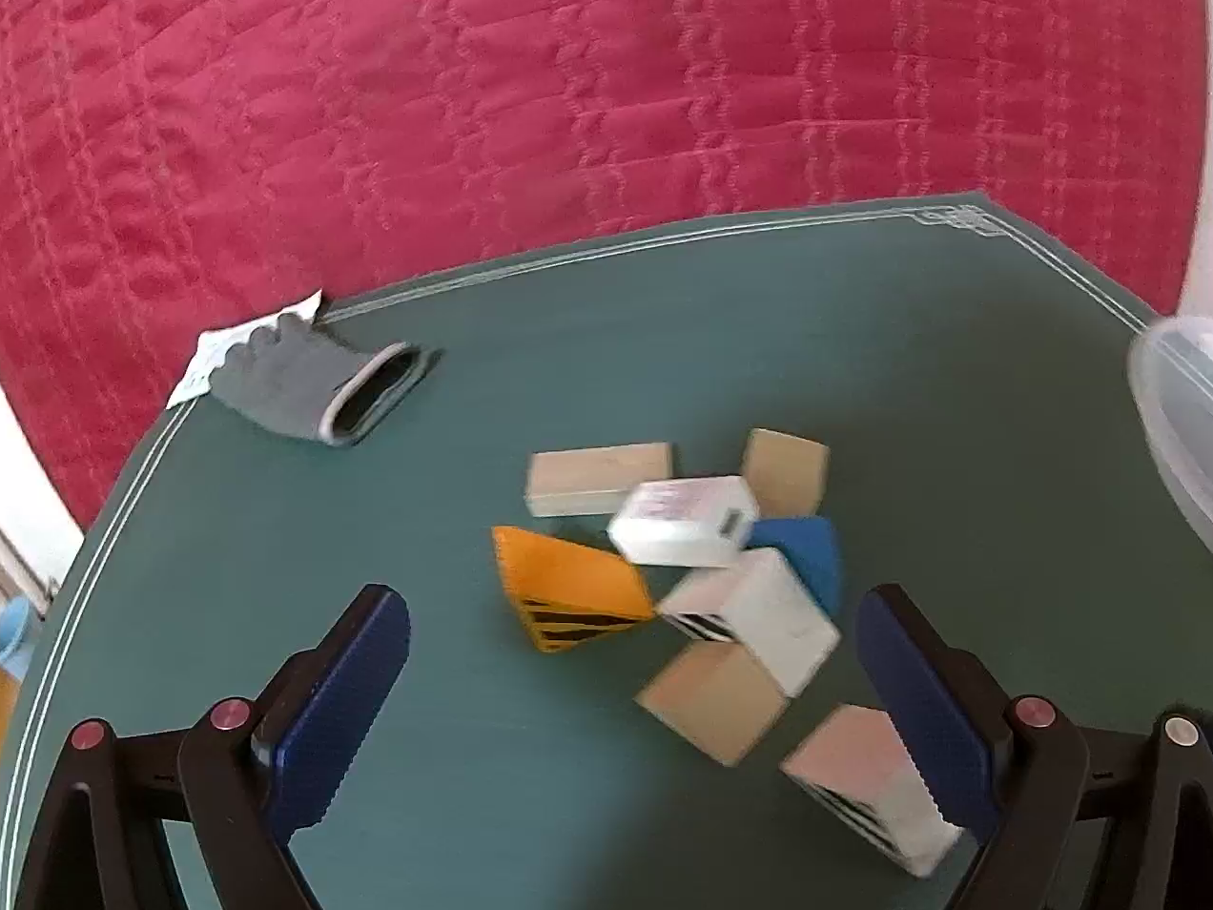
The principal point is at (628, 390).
Input: Report the vector from the camera to the orange wedge as three numbers in cm, with axes x right, y down, z forward.
Output: (-2.4, 5.4, 18.4)
Input: so where's the white charger relative to the camera? x, y, z please, in cm, axes x right, y down, z forward.
Output: (1.7, 3.7, 19.4)
